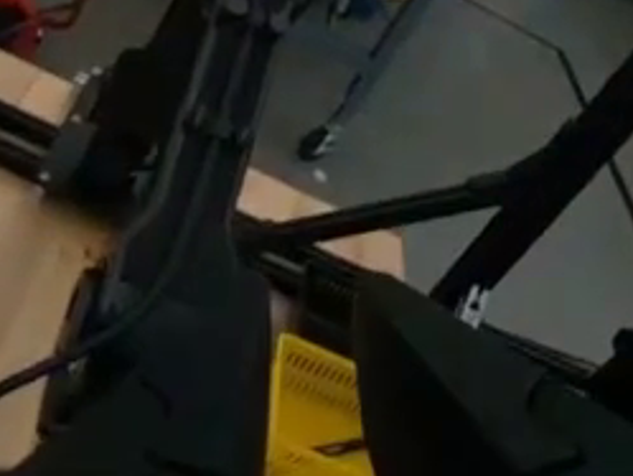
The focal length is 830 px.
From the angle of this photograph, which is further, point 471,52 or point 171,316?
point 471,52

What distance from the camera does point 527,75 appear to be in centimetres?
456.7

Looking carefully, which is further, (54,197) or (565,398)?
(54,197)

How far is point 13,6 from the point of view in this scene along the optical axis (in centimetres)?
205.0

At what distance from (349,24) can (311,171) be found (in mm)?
1232

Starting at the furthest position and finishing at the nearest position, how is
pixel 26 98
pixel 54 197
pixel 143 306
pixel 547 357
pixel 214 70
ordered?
pixel 547 357, pixel 26 98, pixel 54 197, pixel 214 70, pixel 143 306

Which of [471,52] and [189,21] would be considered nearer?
[189,21]

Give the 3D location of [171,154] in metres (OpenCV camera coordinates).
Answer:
(-0.071, -0.041, 0.393)

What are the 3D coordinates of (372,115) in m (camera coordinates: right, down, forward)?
(0.213, -0.481, 3.238)

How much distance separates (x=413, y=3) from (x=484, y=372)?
101.88 inches

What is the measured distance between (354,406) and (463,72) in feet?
11.701

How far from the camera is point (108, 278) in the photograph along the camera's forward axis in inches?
14.58

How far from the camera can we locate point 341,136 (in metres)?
2.981

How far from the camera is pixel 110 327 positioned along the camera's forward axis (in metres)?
0.364

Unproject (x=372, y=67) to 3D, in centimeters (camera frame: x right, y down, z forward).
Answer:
(17.6, -55.3, 265.9)

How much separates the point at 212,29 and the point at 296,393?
16.24 inches

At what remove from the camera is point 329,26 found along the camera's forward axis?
354.9 centimetres

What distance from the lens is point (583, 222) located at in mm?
3564

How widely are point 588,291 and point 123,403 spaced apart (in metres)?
3.217

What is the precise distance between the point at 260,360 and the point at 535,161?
70.2cm

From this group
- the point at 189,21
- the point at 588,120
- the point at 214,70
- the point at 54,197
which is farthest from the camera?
the point at 54,197

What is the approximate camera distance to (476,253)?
2.712 feet

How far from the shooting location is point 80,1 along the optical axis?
241.8cm
